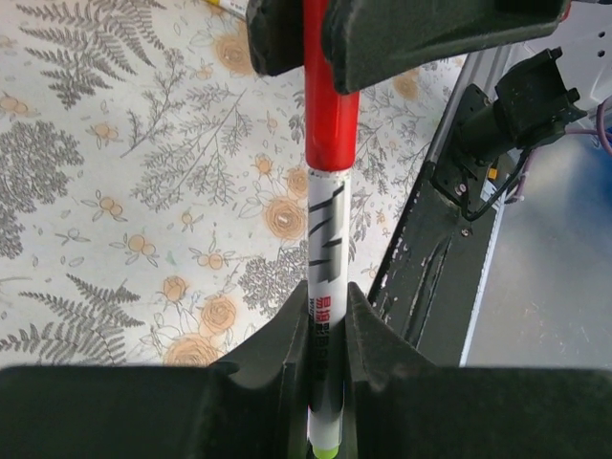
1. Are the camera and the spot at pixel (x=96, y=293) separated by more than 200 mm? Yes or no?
yes
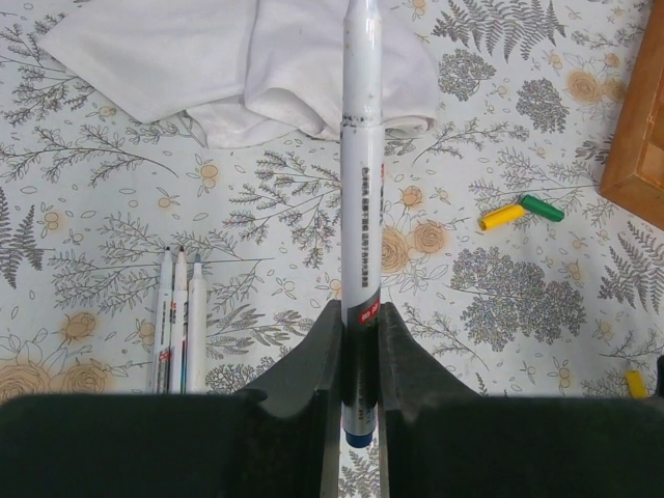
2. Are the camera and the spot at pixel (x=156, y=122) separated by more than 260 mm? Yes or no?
yes
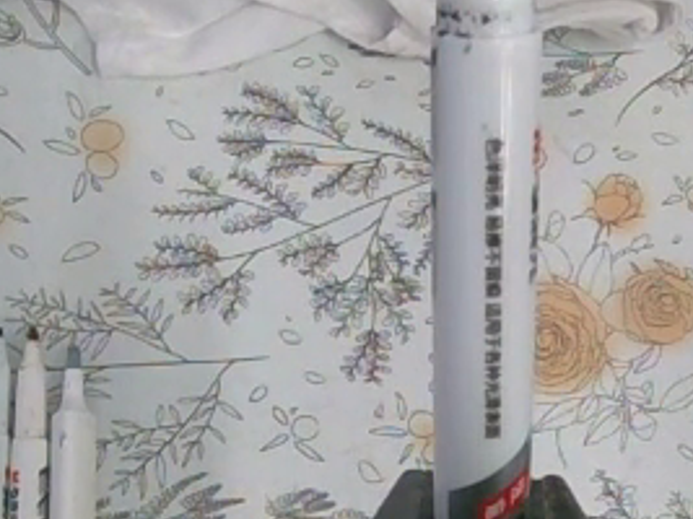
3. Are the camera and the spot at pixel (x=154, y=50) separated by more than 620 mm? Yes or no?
no
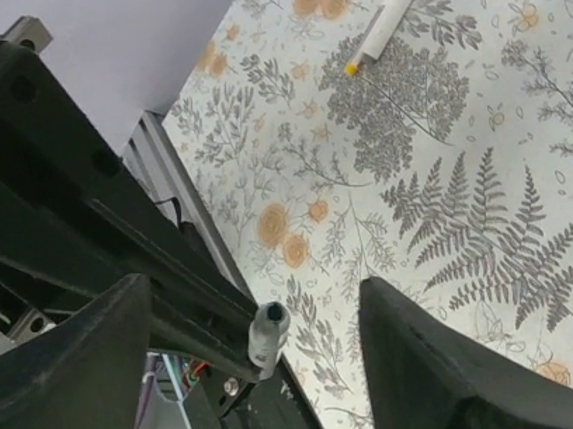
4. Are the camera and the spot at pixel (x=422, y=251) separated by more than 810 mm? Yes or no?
no
